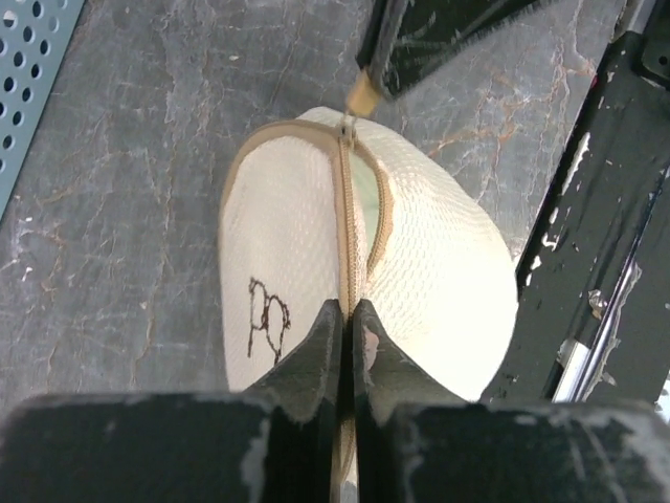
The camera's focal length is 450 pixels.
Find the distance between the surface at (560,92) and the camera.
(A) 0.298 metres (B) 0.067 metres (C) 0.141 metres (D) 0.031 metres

A

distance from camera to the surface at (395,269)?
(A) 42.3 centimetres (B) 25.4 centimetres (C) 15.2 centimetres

C

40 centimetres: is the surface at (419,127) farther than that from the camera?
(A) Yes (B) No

B

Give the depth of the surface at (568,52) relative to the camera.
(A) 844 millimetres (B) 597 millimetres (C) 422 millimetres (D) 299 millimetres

D

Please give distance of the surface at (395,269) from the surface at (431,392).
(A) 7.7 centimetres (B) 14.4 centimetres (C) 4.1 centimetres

A

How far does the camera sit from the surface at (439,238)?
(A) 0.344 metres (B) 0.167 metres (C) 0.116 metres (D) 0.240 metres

B

